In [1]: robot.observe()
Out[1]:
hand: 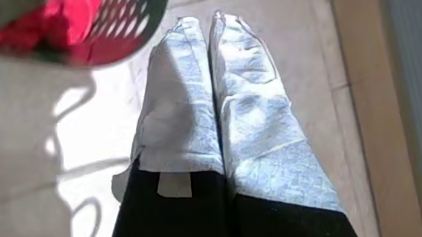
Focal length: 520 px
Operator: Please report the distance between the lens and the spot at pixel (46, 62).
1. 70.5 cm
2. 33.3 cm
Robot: 1. 70.5 cm
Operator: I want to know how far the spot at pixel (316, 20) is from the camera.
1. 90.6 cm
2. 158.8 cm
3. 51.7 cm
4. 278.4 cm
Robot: 1. 90.6 cm
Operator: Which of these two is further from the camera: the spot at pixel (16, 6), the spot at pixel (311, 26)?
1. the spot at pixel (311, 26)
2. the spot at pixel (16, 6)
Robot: 1. the spot at pixel (311, 26)
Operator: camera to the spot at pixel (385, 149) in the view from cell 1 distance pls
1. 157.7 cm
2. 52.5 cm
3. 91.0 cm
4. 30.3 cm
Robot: 3. 91.0 cm
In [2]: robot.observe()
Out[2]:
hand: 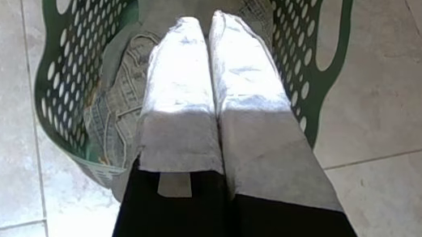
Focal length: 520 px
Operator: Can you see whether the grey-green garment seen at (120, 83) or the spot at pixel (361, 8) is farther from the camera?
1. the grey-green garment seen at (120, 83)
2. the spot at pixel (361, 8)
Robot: 2. the spot at pixel (361, 8)
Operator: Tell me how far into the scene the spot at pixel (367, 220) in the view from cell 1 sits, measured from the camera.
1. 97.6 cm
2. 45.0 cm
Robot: 1. 97.6 cm
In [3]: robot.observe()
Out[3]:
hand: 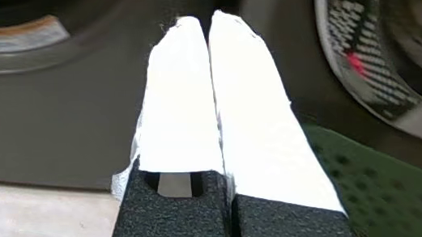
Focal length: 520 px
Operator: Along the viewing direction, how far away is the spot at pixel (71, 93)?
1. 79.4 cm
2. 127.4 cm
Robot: 1. 79.4 cm
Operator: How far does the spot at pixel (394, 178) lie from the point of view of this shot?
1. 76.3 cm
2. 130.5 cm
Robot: 1. 76.3 cm
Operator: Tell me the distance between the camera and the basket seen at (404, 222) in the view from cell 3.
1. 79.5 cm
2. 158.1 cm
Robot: 1. 79.5 cm
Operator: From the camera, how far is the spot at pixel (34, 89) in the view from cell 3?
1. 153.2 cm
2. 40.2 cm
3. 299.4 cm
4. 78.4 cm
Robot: 4. 78.4 cm
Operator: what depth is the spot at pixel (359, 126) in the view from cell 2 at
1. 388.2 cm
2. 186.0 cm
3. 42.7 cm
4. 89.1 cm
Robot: 4. 89.1 cm
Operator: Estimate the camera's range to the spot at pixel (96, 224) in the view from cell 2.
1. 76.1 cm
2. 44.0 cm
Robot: 1. 76.1 cm
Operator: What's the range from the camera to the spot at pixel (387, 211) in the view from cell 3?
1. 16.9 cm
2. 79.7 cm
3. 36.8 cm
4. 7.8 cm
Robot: 2. 79.7 cm
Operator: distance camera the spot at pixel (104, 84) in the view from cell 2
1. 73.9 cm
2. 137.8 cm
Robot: 1. 73.9 cm
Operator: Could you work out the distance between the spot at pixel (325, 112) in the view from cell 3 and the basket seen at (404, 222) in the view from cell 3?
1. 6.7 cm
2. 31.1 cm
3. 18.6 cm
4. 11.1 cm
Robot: 3. 18.6 cm
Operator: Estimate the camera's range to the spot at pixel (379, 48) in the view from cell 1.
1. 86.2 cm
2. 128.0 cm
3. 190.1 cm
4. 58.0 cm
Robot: 1. 86.2 cm
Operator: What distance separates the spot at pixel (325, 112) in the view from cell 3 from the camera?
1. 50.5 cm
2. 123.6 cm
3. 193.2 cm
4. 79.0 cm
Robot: 4. 79.0 cm
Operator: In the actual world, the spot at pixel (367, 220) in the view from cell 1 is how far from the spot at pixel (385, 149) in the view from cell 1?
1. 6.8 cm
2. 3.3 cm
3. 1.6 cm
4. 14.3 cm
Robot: 4. 14.3 cm
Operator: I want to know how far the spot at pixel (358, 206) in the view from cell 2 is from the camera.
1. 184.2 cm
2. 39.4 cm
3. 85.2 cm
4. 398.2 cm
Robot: 3. 85.2 cm
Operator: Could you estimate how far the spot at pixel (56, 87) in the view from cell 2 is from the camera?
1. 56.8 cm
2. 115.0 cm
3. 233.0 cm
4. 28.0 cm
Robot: 1. 56.8 cm
